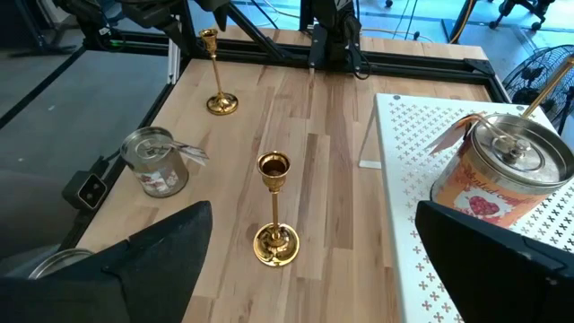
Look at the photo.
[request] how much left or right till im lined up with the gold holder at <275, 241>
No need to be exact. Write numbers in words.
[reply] left by four centimetres
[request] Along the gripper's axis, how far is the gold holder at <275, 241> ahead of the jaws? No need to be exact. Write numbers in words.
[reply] twenty-six centimetres
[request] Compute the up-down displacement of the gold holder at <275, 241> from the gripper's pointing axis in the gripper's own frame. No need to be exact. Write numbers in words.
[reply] down by twenty centimetres
